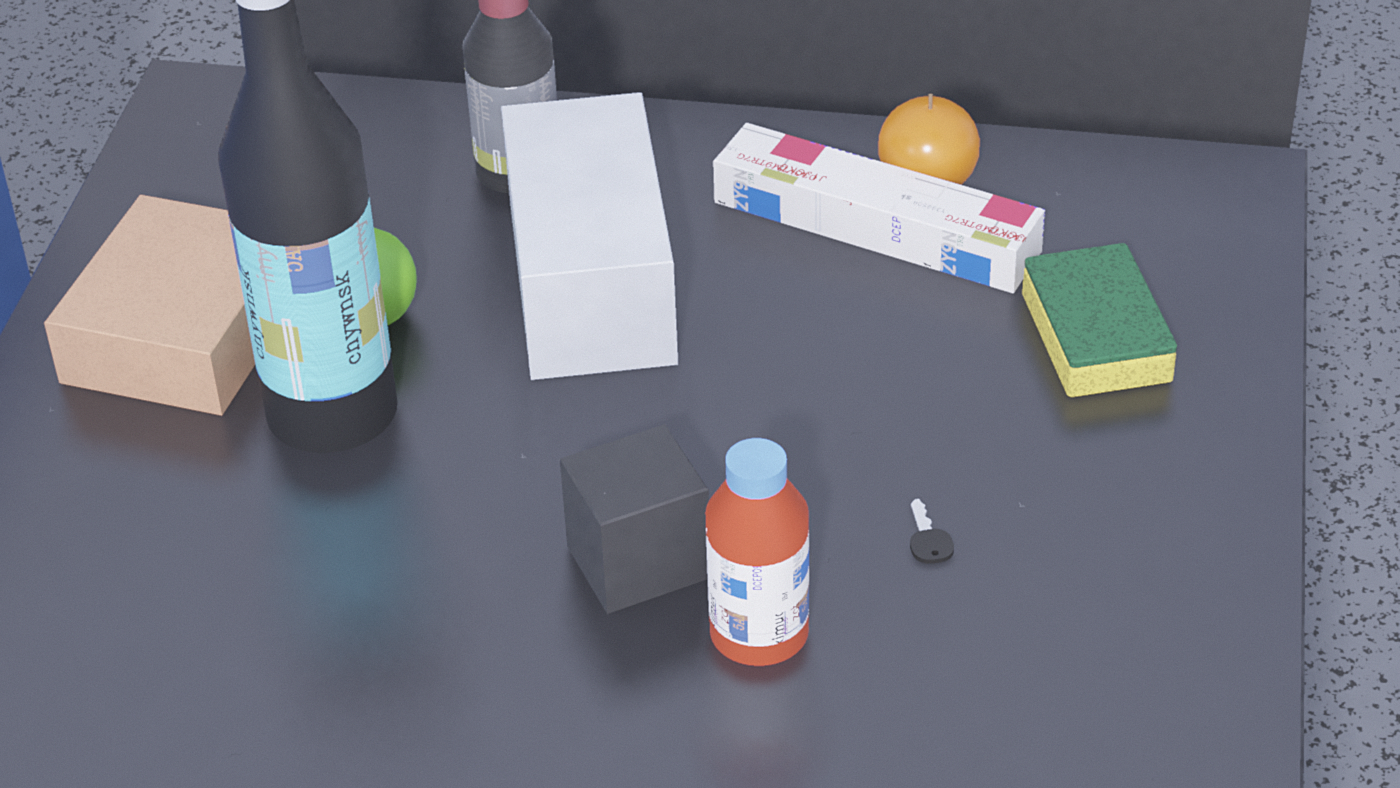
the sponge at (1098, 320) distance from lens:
5 feet
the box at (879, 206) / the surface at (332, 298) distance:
1 foot
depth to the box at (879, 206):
5 feet
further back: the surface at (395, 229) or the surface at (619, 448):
the surface at (395, 229)
